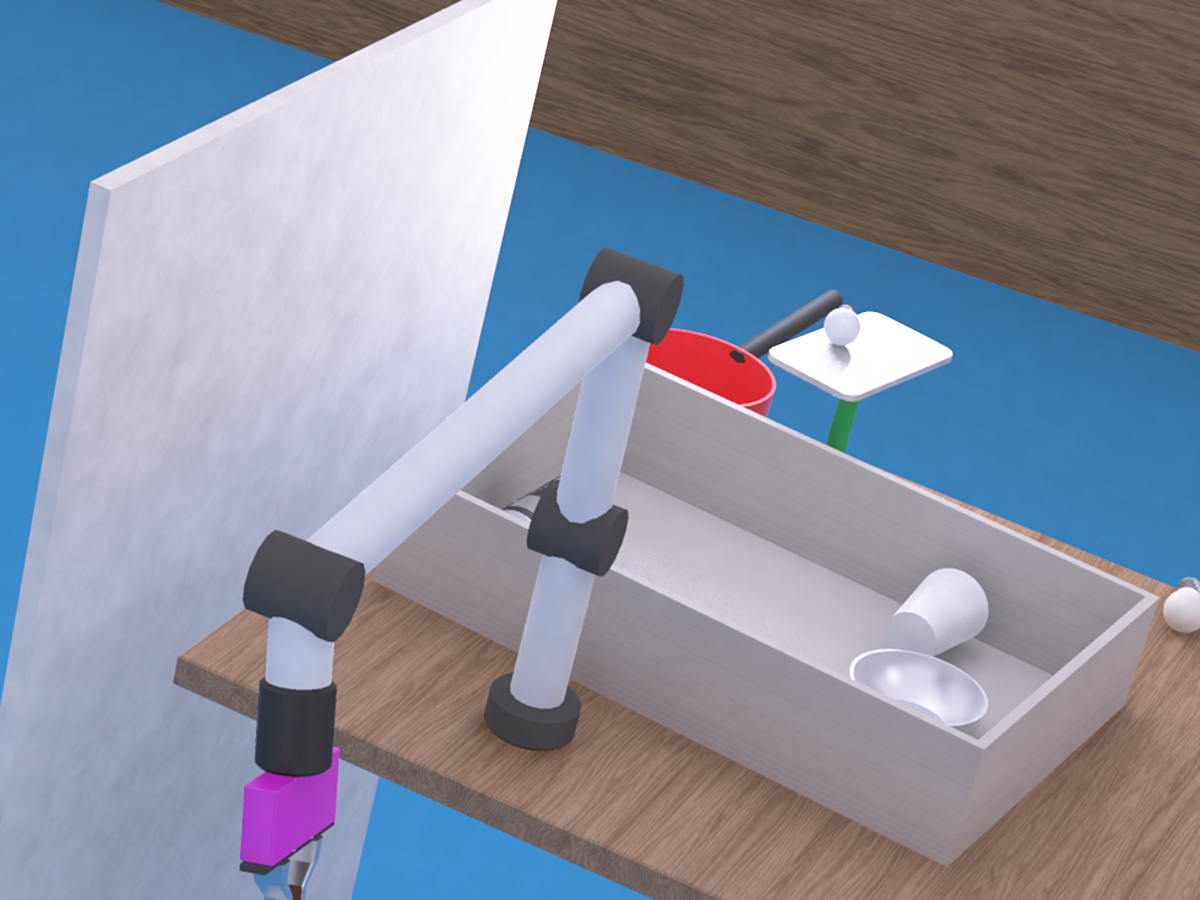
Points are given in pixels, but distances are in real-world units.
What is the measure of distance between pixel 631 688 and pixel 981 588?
1.328 feet

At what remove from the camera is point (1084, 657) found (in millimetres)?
3214

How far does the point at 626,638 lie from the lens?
3.177m

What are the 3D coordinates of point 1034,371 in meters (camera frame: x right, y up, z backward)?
(0.772, 0.139, -6.412)

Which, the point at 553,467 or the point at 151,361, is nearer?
the point at 151,361

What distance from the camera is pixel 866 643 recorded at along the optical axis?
339.7 centimetres

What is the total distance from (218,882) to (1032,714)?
1.064 meters

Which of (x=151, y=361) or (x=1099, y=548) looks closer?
(x=151, y=361)

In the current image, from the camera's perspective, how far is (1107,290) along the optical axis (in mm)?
6671

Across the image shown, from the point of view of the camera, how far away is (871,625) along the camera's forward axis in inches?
135.11

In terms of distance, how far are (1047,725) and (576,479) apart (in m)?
0.503

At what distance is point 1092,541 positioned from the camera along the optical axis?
5.848 meters

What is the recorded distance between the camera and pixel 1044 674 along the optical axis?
134.69 inches

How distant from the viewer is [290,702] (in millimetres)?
2567

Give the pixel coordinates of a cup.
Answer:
(939, 614)

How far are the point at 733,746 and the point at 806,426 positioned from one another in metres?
2.868

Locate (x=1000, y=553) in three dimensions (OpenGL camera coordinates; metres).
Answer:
(0.379, -0.098, -3.414)

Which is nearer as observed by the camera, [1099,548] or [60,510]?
[60,510]
